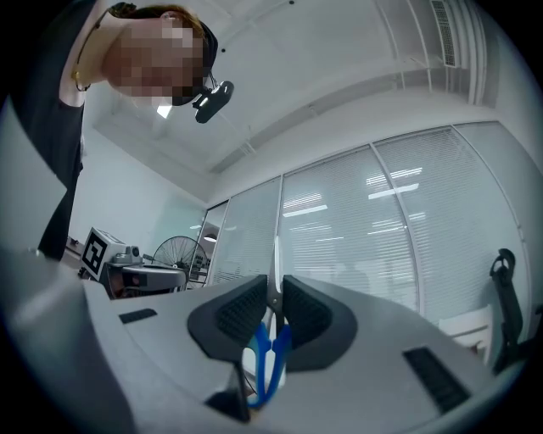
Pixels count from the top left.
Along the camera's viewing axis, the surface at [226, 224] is 1.89 meters out.
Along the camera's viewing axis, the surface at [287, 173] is 1.55 meters out.
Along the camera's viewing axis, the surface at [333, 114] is 1.52 meters out.
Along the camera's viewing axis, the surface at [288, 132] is 2.00 meters out.
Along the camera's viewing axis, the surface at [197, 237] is 2.40 meters out.
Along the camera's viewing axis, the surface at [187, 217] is 2.30 meters out.
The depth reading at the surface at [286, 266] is 1.07 meters.
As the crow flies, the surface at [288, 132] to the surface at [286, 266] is 2.11 meters.
